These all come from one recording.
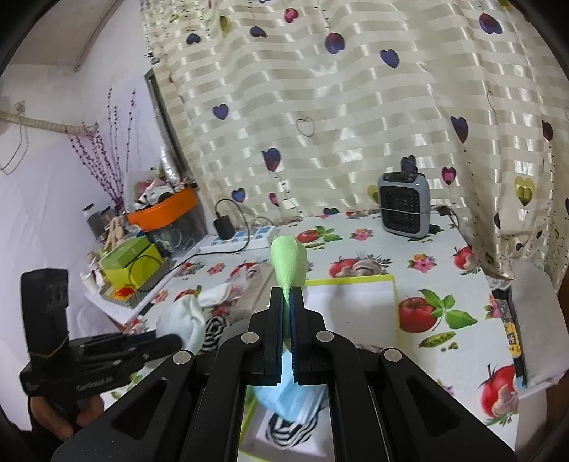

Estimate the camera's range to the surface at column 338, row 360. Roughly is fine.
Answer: 64 millimetres
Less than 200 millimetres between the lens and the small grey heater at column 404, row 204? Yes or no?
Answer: No
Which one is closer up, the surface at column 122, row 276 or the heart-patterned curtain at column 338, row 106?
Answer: The heart-patterned curtain at column 338, row 106
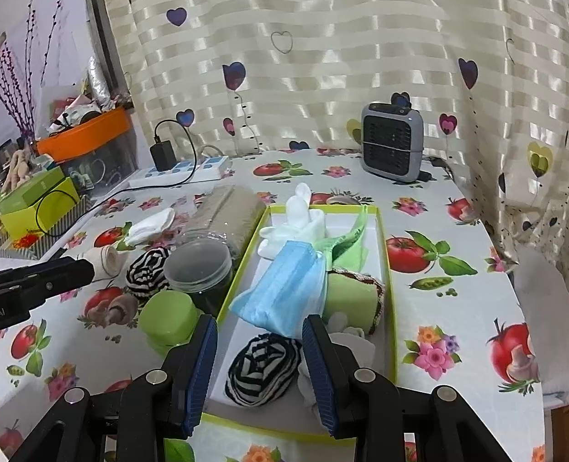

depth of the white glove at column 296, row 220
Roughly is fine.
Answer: 297 millimetres
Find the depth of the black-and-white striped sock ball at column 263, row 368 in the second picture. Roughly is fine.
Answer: 200 millimetres
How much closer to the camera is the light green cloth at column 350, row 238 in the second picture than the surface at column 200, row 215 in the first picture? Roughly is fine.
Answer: 574 millimetres
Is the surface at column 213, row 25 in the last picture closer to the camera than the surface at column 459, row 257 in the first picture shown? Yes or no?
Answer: No
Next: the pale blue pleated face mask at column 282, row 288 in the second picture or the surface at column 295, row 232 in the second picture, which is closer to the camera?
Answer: The pale blue pleated face mask at column 282, row 288 in the second picture
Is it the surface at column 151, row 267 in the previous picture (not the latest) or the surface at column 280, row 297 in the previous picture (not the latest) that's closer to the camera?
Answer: The surface at column 280, row 297 in the previous picture (not the latest)
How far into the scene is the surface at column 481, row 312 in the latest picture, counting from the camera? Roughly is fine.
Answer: 234 millimetres
